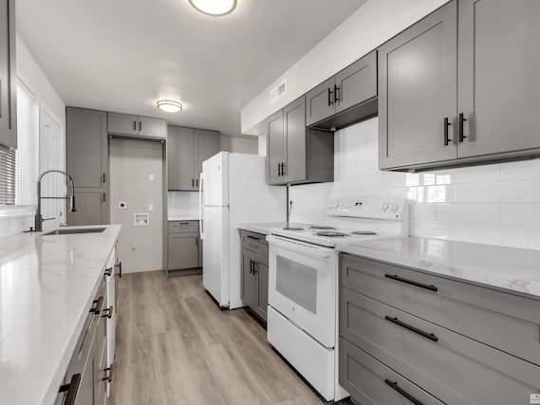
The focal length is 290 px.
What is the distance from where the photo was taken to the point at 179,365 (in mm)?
2123

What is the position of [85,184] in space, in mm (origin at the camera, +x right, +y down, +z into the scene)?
(-2597, -255, 4051)

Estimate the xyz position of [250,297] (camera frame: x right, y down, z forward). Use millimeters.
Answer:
(-206, 973, 2974)

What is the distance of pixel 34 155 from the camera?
2.81m

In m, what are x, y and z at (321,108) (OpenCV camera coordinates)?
(0.42, -0.78, 2.40)

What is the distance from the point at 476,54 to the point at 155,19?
6.77ft

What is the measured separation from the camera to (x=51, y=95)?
10.8 feet

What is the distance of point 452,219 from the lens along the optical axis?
174 centimetres

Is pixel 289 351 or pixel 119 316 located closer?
pixel 289 351

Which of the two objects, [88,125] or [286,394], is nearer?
[286,394]

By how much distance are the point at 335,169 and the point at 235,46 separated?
1.39 meters

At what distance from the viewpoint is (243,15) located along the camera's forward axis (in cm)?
209

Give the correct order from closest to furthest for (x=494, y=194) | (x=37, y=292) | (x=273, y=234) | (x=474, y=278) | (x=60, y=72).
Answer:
1. (x=37, y=292)
2. (x=474, y=278)
3. (x=494, y=194)
4. (x=273, y=234)
5. (x=60, y=72)

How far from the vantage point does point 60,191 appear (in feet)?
11.7

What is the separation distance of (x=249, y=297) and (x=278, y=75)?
2.33 meters

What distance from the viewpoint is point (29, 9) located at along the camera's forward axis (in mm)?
2008

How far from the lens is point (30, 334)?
1.98 feet

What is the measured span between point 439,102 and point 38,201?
2.99m

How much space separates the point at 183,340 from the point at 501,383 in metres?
2.21

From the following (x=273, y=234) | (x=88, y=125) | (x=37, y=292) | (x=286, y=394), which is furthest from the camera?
(x=88, y=125)

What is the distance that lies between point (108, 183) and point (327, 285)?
384 cm

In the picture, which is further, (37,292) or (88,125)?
(88,125)

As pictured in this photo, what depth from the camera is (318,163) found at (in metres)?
2.67
